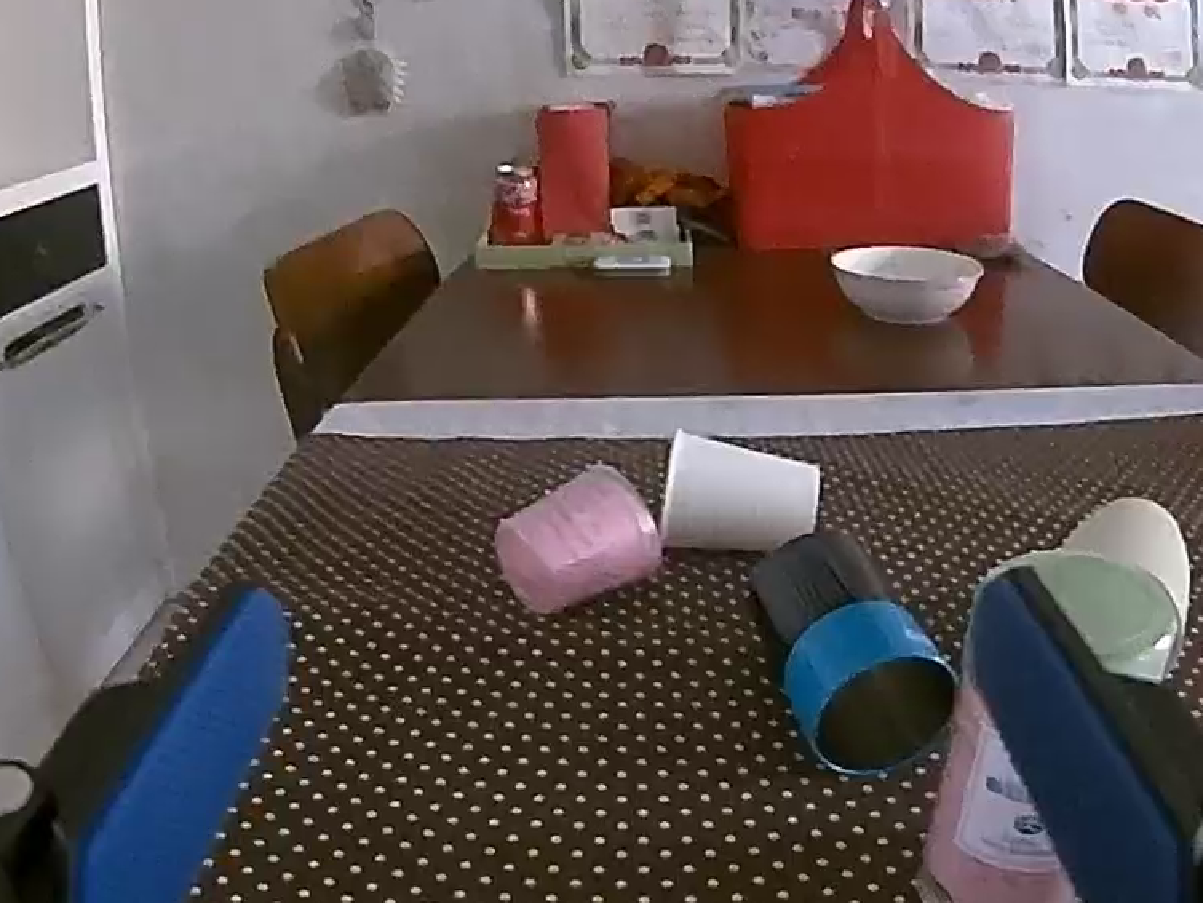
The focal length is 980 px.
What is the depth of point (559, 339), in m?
1.01
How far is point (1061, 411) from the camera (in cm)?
77.1
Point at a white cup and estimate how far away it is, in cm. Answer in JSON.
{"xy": [735, 497], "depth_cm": 56.1}
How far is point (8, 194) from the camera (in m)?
1.29
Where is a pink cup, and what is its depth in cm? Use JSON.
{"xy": [583, 541], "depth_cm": 51.3}
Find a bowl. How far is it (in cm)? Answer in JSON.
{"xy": [913, 288], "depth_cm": 101.1}
